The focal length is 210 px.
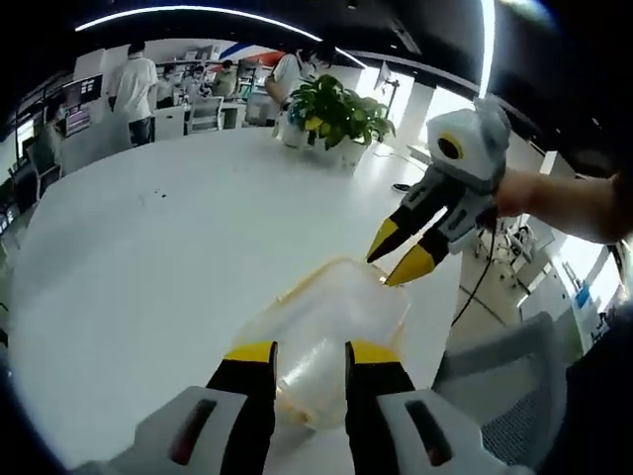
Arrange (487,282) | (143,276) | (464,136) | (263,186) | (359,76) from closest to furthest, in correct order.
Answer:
(464,136) → (143,276) → (263,186) → (487,282) → (359,76)

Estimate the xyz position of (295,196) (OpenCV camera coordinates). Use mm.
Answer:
(-45, -113, 482)

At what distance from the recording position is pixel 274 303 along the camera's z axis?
0.838 ft

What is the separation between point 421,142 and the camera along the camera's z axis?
4018 millimetres

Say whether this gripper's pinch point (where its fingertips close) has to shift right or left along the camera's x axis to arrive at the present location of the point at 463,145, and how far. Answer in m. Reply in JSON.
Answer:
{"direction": "right", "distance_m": 0.125}

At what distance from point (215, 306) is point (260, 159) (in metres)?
0.538

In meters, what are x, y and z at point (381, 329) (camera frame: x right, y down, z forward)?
(0.091, 0.114, 0.259)

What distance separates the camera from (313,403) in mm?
169

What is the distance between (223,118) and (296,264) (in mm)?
3191

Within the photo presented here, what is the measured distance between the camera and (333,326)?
249mm

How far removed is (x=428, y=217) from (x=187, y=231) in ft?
1.171

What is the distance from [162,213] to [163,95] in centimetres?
384.2

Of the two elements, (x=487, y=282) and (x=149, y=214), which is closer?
(x=149, y=214)

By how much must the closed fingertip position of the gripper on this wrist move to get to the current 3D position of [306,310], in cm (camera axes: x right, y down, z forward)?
(-0.8, 3.3, 13.4)

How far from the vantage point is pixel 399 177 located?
855 millimetres

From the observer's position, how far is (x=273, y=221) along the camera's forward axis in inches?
15.21

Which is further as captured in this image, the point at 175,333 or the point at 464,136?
the point at 175,333

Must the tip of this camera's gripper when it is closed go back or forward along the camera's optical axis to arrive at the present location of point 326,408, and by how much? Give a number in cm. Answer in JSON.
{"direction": "forward", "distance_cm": 4.3}

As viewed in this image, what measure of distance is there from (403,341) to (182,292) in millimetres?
301

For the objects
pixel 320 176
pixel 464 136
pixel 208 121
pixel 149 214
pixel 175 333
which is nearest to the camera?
pixel 464 136

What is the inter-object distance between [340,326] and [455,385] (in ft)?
0.643

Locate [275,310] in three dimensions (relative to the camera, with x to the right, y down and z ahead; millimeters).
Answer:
(-48, 80, 248)

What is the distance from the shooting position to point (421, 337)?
25.8 centimetres

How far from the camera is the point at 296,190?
507 mm

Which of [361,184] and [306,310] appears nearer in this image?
[306,310]

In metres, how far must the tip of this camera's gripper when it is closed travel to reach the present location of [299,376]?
0.111

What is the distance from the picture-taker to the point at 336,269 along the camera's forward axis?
328 mm
